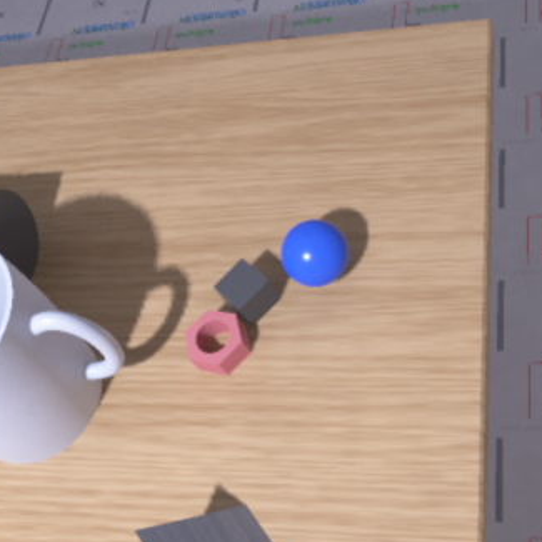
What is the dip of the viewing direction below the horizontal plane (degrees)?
56°

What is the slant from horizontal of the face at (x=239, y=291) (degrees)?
0°

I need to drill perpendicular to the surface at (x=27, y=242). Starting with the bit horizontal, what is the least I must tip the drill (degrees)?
0°

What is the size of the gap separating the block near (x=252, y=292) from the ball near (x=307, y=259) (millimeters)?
11 mm

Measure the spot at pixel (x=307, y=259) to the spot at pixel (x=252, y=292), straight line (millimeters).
39 mm

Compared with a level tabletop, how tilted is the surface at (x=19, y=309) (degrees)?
89°

